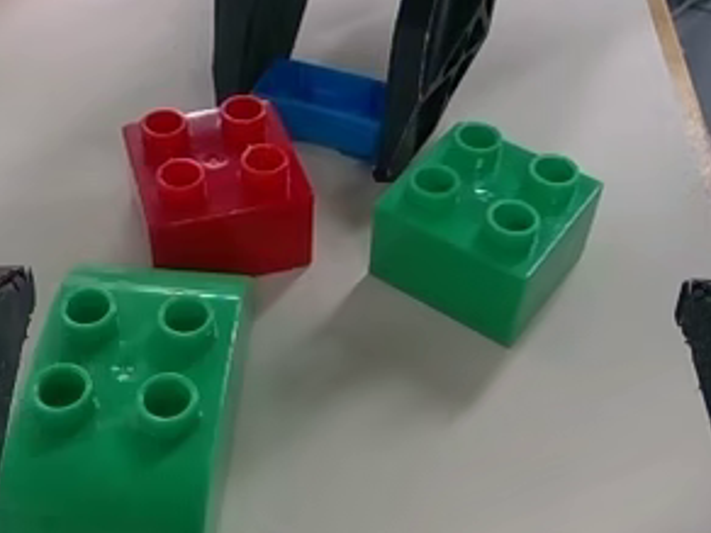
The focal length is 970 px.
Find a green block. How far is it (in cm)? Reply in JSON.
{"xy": [483, 225], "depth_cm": 17.2}
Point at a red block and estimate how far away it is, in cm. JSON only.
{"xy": [225, 188], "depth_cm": 18.6}
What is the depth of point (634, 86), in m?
0.23
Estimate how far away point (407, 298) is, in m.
0.19
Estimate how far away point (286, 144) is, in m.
0.19
